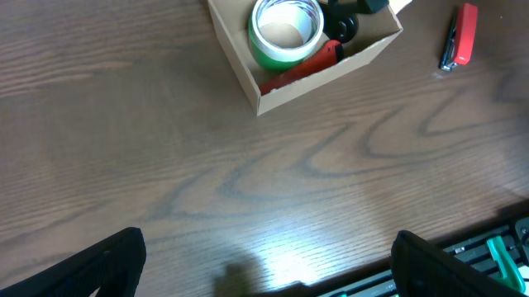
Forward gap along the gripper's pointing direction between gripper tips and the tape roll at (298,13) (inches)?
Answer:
13.2 inches forward.
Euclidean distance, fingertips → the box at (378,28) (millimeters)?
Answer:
342 millimeters in a straight line.
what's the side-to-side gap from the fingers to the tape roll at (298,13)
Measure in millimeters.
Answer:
Approximately 44 millimeters to the right.
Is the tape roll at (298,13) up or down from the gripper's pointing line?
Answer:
Shift up.
